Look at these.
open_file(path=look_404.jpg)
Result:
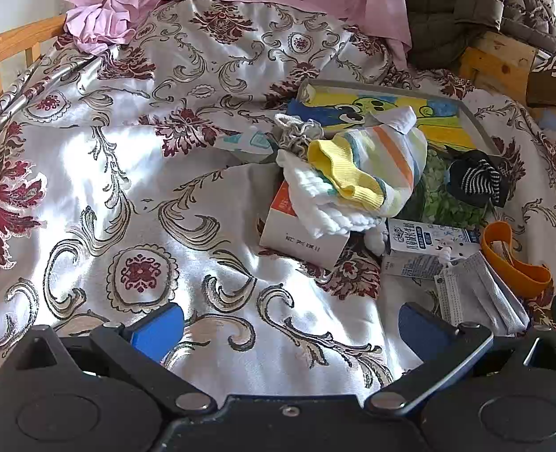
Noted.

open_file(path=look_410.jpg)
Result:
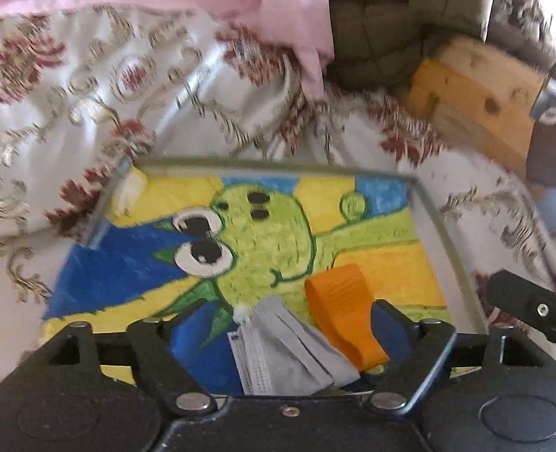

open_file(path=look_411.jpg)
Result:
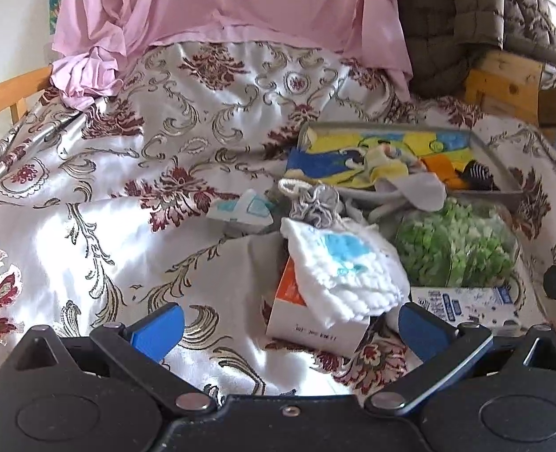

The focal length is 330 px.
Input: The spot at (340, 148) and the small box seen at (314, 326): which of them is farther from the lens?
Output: the spot at (340, 148)
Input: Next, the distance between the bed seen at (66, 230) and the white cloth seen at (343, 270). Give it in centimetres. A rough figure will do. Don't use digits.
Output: twenty-five centimetres
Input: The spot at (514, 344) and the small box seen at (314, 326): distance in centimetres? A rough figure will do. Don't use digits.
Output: nineteen centimetres
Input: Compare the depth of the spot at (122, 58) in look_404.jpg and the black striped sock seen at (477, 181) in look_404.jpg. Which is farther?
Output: the spot at (122, 58) in look_404.jpg
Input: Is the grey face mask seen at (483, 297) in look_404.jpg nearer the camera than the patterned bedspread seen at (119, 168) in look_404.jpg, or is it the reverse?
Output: the grey face mask
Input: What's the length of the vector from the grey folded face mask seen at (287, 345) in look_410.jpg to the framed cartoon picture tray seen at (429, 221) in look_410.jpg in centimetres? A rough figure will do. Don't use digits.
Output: twenty-three centimetres
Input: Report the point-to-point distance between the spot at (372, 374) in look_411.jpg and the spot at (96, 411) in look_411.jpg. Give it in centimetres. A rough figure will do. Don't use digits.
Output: twenty-four centimetres
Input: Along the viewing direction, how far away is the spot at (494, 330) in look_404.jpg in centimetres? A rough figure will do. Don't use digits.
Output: twenty-three centimetres
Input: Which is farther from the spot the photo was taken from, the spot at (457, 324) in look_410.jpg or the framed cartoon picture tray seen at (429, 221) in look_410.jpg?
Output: the framed cartoon picture tray seen at (429, 221) in look_410.jpg
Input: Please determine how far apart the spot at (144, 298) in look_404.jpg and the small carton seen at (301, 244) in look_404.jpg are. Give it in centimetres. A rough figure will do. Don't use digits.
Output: fifteen centimetres
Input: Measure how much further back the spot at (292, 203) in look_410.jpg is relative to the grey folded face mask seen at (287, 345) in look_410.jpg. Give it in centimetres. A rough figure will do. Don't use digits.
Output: sixteen centimetres
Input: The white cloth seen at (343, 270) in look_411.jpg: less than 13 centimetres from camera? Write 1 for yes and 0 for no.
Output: 0
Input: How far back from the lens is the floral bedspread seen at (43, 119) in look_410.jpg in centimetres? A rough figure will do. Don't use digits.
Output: thirty-two centimetres
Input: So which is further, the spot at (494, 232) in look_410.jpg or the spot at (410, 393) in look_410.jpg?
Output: the spot at (494, 232) in look_410.jpg
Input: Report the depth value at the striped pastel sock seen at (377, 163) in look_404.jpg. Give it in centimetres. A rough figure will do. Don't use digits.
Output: thirty-three centimetres
